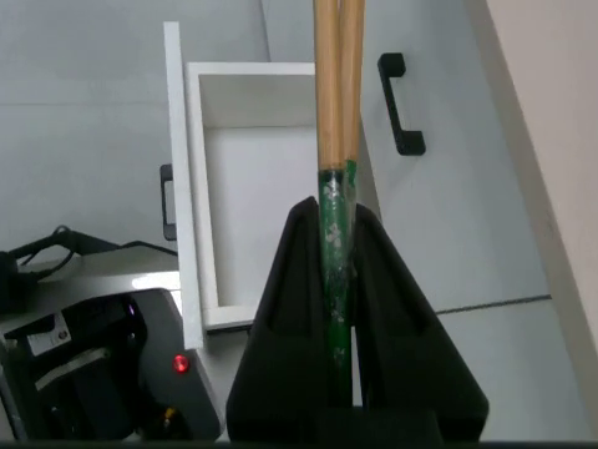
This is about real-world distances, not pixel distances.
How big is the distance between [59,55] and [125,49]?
0.513 ft

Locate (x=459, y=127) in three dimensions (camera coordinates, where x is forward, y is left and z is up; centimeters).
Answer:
(31.0, -12.3, 7.4)

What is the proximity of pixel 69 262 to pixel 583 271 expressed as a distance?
71.7 centimetres

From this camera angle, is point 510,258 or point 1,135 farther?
point 1,135

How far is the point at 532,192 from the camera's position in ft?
0.74

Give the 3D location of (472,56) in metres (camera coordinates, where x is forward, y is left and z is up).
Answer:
(0.284, -0.123, 0.119)

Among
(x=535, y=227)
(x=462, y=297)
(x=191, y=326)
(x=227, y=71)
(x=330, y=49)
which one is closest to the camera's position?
(x=330, y=49)

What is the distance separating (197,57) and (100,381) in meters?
0.80

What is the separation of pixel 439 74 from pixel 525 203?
147 mm

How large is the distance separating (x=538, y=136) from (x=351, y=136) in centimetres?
18.2

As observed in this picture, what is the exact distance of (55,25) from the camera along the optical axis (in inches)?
40.11

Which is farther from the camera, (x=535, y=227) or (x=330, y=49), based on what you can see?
(x=535, y=227)

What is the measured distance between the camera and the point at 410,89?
37.6 cm

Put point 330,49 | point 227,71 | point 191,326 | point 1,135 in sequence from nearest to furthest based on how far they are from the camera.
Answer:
point 330,49 < point 191,326 < point 227,71 < point 1,135

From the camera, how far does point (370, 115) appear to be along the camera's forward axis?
46.7cm

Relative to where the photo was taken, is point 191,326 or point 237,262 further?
point 237,262

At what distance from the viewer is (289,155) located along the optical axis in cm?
65.2

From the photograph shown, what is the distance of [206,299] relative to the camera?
0.44 m

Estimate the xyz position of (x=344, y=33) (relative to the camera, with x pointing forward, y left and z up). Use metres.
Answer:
(0.098, -0.011, 0.046)

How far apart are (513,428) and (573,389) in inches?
2.73

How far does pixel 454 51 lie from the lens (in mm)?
307

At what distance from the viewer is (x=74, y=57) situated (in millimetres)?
1002

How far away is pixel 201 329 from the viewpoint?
0.40 metres
